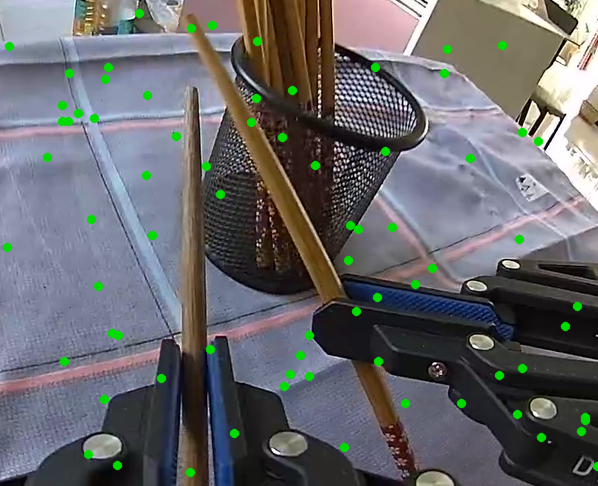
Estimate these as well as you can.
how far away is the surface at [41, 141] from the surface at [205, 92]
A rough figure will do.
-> 5 inches
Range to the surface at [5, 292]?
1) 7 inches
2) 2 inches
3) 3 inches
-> 1
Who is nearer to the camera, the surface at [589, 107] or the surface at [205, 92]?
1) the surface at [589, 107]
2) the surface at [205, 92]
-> 2
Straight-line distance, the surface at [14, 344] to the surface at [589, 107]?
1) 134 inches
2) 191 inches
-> 2
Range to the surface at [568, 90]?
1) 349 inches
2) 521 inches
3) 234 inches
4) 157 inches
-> 4
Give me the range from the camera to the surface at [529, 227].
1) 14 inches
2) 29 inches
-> 1
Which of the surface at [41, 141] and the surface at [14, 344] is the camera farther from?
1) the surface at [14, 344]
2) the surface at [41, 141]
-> 2
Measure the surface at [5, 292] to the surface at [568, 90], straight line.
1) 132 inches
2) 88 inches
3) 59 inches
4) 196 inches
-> 4
